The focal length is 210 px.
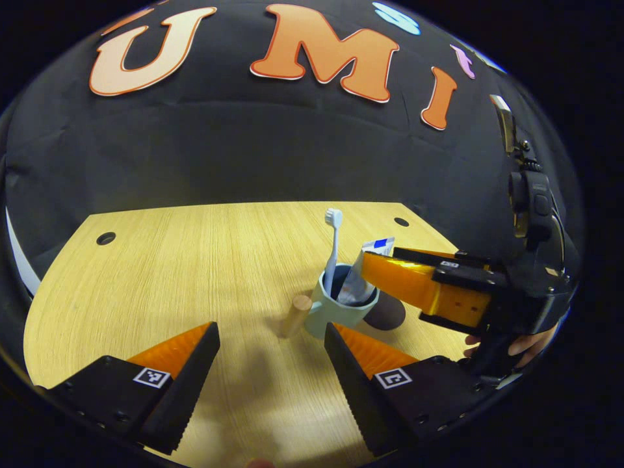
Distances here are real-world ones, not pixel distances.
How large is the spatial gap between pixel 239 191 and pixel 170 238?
0.751 feet

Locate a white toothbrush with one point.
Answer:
[333,237]

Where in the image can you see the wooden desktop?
(195, 273)

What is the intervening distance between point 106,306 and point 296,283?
1.160 ft

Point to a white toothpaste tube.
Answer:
(355,285)

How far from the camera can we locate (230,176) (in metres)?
0.47

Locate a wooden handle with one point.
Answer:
(298, 314)

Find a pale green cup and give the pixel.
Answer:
(340, 311)

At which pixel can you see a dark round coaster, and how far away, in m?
(388,313), 0.335 m

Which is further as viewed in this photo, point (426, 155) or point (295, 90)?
point (426, 155)

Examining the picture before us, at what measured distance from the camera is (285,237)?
18.24 inches

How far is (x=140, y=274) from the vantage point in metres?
0.27

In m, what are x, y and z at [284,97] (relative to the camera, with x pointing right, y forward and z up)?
(-0.044, 0.373, 0.357)

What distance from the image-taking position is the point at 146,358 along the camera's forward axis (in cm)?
6.5

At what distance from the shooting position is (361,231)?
1.793 feet

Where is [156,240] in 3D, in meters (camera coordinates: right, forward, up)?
(-0.336, 0.358, -0.015)

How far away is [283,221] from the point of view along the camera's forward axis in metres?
0.51

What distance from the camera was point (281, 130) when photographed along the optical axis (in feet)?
1.42

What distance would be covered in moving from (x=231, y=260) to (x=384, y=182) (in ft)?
1.90

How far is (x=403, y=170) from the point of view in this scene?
0.67m

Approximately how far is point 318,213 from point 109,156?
1.962ft

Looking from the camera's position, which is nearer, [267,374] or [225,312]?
[267,374]

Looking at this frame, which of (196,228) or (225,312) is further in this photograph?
(196,228)
